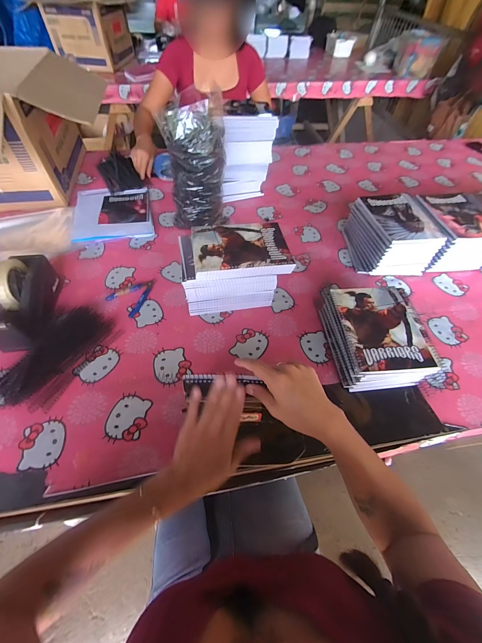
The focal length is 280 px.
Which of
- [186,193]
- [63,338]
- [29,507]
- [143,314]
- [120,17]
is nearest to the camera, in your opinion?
[29,507]

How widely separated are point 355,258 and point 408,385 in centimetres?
38.0

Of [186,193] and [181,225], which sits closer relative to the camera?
[186,193]

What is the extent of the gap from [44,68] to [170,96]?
16.83 inches

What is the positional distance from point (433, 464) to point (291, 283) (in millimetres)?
1269

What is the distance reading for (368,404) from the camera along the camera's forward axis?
0.557 m

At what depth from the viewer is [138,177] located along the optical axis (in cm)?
100.4

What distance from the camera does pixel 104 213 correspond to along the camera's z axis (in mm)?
860

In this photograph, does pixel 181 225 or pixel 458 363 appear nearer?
pixel 458 363

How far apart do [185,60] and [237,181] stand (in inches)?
24.32

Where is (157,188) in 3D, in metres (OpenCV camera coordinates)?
(-0.295, -0.471, 0.988)

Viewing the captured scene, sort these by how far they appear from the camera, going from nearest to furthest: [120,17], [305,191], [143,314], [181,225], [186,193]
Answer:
1. [143,314]
2. [186,193]
3. [181,225]
4. [305,191]
5. [120,17]

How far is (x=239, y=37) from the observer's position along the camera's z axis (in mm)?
1113

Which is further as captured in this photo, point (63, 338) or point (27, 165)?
point (27, 165)

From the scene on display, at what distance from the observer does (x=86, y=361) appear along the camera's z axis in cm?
58.1

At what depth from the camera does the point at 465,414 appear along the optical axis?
554mm

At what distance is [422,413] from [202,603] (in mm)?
511

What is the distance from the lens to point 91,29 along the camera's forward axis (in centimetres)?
172.3

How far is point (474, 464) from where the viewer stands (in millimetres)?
1535

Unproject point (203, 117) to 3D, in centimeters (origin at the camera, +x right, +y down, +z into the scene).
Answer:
(-8.1, -44.4, 60.7)

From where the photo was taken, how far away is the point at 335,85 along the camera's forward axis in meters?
1.981

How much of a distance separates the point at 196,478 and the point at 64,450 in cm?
26.4

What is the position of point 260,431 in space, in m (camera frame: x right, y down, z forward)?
(0.034, 0.195, 0.496)
